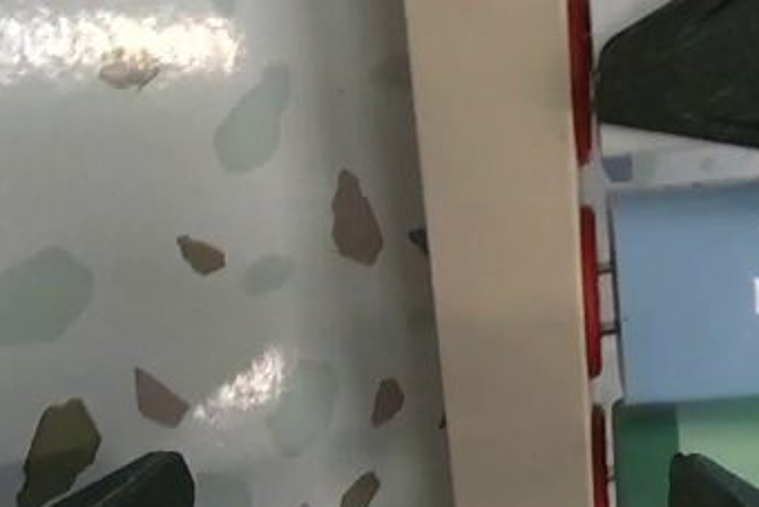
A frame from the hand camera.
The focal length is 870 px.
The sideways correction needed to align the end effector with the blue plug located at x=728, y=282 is 55 mm right.
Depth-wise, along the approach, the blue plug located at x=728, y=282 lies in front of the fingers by 31 mm.
